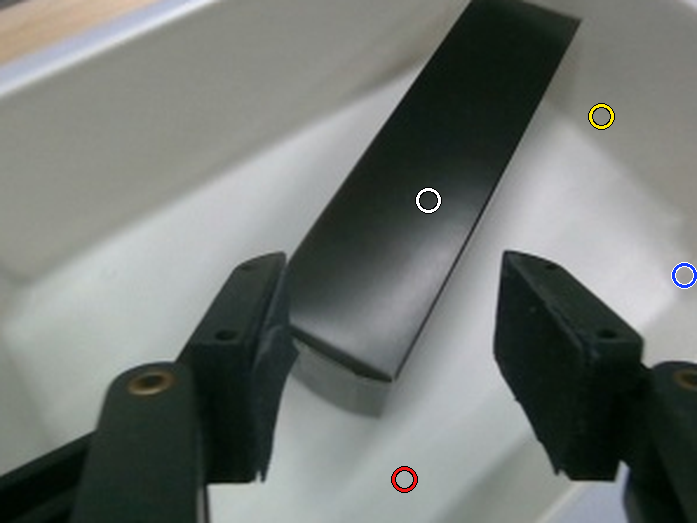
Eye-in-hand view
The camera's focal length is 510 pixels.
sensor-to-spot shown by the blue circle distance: 23 centimetres
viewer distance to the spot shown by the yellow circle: 25 centimetres
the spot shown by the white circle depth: 18 centimetres
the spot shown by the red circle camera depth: 19 centimetres
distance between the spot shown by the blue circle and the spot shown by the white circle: 13 centimetres
